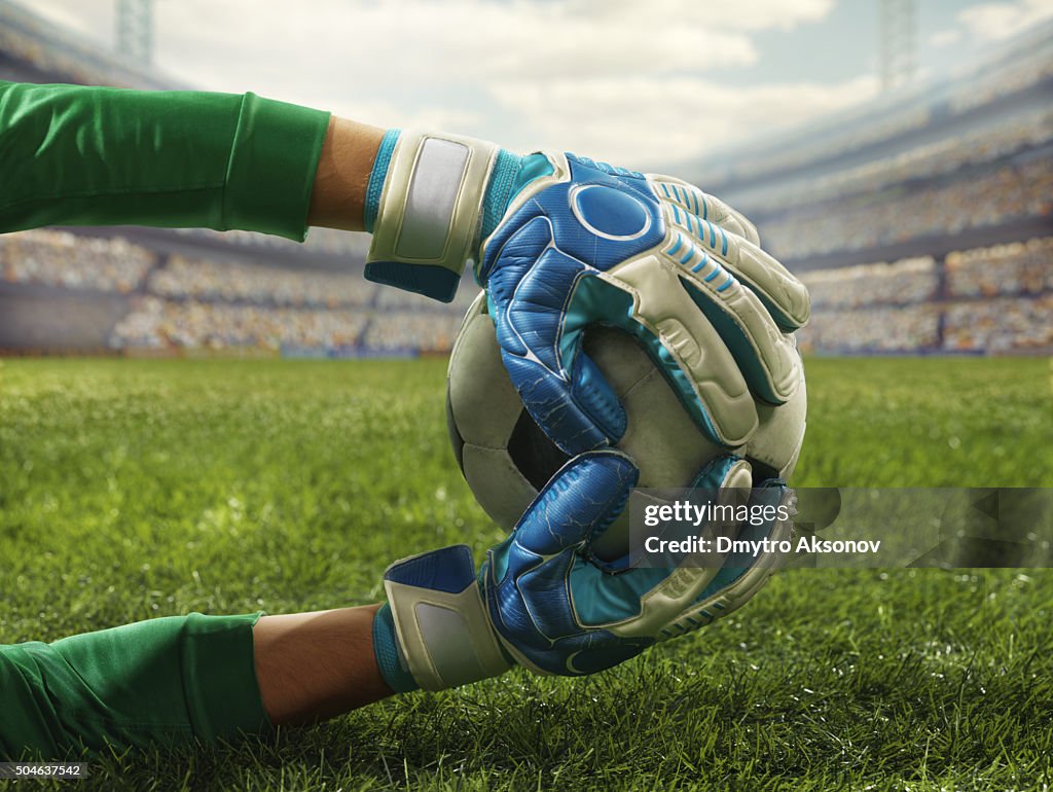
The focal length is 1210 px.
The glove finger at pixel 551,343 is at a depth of 673 mm.
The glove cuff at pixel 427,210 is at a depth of 699 mm.
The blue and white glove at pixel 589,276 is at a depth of 671 mm.
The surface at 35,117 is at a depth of 675 mm.
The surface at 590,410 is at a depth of 679 mm.
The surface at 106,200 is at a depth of 692 mm.
